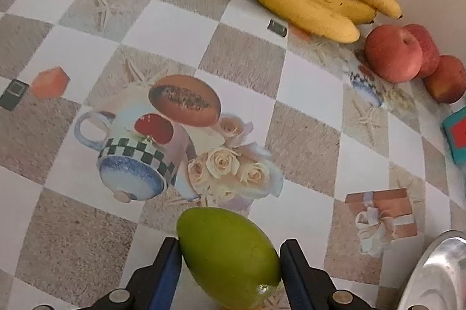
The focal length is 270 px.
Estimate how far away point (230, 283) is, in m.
0.105
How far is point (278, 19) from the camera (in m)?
0.249
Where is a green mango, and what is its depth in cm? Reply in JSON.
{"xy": [228, 255], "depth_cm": 10.7}
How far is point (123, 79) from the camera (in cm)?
17.8
